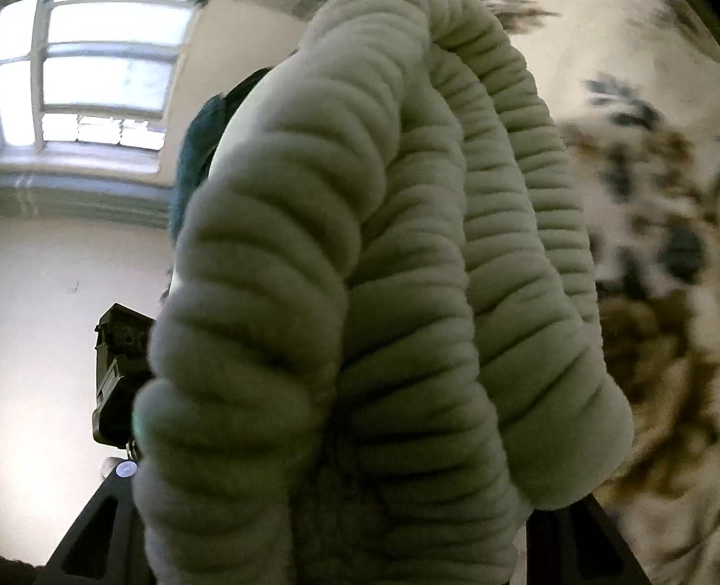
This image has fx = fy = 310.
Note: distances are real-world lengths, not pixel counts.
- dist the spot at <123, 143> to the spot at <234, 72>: 1.08 metres.
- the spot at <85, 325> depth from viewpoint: 1.62 metres.
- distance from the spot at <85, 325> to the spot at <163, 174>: 1.28 metres.
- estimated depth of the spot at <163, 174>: 1.69 metres.
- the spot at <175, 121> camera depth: 1.37 metres.
